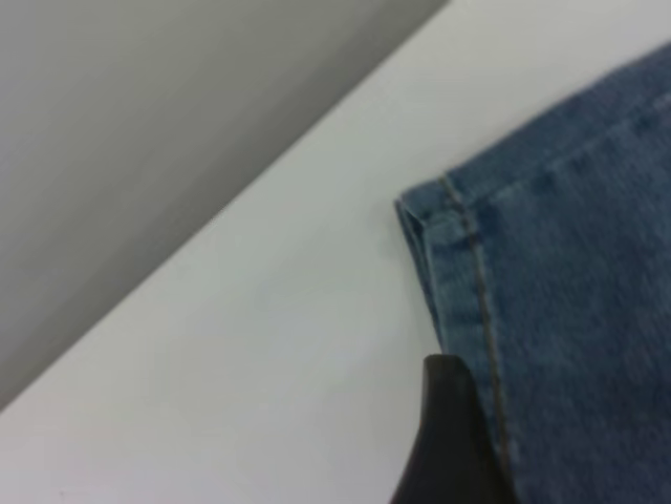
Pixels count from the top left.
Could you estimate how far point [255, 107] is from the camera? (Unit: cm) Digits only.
31

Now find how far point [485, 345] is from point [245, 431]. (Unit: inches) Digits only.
4

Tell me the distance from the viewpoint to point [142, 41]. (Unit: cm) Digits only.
28

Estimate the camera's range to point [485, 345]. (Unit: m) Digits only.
0.22

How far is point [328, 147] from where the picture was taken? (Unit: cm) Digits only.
28

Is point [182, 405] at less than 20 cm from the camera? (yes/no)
No.

